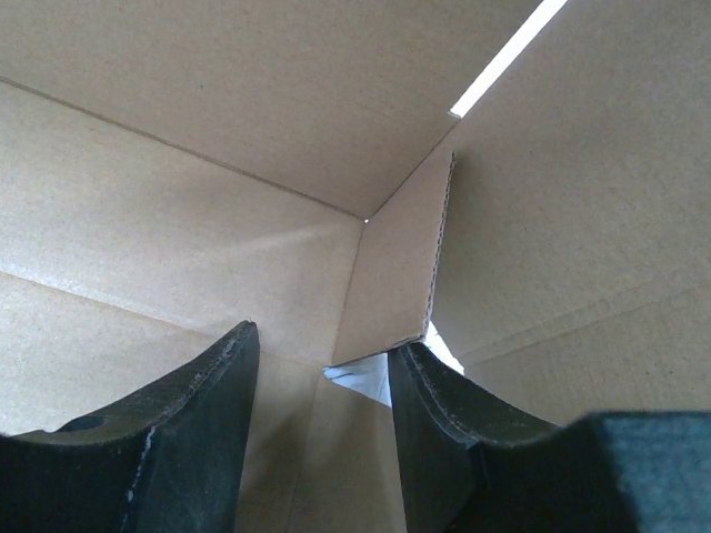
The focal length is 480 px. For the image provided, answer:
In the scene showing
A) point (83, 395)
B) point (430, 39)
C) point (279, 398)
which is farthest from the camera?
point (279, 398)

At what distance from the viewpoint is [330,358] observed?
0.172 m

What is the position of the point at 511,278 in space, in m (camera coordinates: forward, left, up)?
(0.113, -0.036, -0.003)

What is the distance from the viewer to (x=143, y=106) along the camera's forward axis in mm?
158

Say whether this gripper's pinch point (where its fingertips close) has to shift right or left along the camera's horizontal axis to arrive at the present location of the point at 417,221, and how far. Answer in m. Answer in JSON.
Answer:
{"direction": "right", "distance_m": 0.030}

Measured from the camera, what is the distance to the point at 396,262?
155 millimetres

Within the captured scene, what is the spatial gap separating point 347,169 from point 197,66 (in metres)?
0.057

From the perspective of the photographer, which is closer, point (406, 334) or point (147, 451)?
point (147, 451)

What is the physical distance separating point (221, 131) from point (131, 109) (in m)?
0.031

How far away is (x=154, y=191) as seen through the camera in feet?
0.548

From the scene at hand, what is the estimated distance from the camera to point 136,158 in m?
0.168

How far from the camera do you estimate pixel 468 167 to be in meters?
0.135

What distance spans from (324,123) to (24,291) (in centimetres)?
10.6

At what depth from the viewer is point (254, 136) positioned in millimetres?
160

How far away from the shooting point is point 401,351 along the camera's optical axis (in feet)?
0.392

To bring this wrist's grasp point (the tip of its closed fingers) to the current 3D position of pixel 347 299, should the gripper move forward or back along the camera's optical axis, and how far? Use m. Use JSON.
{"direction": "forward", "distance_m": 0.032}

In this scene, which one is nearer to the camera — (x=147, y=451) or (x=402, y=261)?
(x=147, y=451)

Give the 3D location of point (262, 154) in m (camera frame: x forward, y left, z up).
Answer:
(0.168, 0.033, 0.039)

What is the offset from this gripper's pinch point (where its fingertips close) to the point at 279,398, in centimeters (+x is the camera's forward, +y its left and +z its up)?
(1.4, 1.5, -2.4)

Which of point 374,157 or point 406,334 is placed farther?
point 374,157

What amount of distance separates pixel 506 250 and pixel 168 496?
0.288 ft

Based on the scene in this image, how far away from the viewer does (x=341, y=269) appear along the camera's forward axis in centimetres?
18.4

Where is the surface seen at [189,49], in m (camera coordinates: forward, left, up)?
(0.135, 0.047, 0.061)

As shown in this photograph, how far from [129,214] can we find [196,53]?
5.9 centimetres

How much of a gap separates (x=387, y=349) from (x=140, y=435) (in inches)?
3.34

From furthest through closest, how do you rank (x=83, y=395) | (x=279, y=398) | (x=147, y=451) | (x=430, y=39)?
(x=279, y=398) > (x=83, y=395) > (x=430, y=39) > (x=147, y=451)

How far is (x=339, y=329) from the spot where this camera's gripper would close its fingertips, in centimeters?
2.8
